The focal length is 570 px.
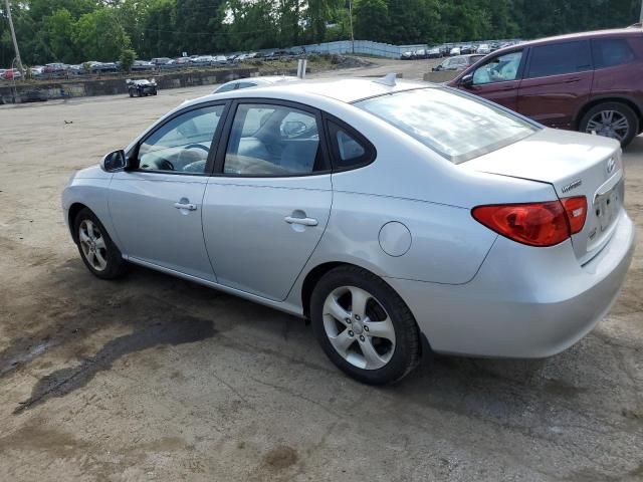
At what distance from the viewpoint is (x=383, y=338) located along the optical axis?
3.10 meters

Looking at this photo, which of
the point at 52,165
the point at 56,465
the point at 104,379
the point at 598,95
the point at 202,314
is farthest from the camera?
the point at 52,165

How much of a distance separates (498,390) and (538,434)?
404 millimetres

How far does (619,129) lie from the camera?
8.55 m

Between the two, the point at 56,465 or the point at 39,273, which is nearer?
the point at 56,465

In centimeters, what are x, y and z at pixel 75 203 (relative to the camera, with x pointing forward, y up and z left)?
(497, 33, 213)

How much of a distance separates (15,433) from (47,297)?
201cm

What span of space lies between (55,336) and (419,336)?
2.74 meters

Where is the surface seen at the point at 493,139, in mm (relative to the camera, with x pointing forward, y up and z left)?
(3273, 581, -982)

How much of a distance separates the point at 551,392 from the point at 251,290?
73.0 inches

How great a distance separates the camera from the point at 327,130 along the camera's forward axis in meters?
3.20

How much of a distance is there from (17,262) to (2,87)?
143 feet

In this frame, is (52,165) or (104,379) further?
(52,165)

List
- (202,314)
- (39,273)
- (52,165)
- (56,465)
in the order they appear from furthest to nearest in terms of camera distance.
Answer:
1. (52,165)
2. (39,273)
3. (202,314)
4. (56,465)

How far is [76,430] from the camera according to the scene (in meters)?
3.06

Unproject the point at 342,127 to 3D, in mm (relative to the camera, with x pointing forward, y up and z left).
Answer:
(3145, 624, -113)

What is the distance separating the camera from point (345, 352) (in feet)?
10.7

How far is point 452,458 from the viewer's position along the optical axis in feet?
8.61

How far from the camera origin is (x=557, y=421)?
2816 mm

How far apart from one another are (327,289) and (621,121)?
7.18 metres

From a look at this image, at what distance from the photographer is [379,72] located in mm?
51719

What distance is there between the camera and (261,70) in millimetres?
57312

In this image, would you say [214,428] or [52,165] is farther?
[52,165]
